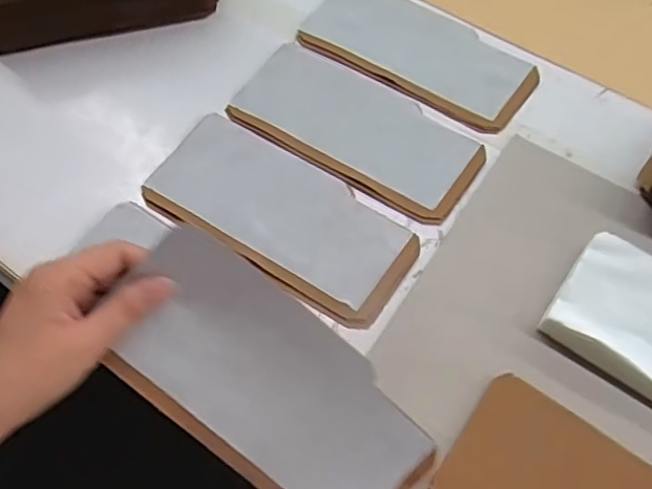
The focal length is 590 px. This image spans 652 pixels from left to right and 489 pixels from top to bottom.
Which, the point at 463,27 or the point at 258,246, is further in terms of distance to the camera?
the point at 463,27

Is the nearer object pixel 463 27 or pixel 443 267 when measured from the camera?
pixel 443 267

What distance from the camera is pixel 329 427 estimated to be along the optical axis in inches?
14.43

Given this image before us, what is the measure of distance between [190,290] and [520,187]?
0.293 meters

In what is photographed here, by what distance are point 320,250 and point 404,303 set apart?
3.10 inches

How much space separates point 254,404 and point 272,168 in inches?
8.63

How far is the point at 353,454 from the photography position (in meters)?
0.367

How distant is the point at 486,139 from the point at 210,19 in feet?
1.001

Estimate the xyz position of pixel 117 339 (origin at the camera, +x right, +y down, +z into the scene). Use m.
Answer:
(-0.119, 0.054, 0.337)

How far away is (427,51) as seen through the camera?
56.6cm

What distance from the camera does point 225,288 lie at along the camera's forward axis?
354 mm

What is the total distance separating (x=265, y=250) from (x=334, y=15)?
0.271m

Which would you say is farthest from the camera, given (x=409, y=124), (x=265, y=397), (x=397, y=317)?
(x=409, y=124)

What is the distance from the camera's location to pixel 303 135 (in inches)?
21.04

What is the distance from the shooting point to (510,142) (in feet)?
1.675

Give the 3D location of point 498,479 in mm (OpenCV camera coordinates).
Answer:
(122, 166, 414)

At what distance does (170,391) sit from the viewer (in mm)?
351

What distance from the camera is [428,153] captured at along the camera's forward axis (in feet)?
1.688

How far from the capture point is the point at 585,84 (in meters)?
0.546

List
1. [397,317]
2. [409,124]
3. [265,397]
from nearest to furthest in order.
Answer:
[265,397] < [397,317] < [409,124]

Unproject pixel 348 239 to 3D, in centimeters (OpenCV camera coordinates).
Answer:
(1.8, -0.4, 47.4)

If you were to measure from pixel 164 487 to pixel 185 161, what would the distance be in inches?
11.24

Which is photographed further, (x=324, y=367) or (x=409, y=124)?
(x=409, y=124)
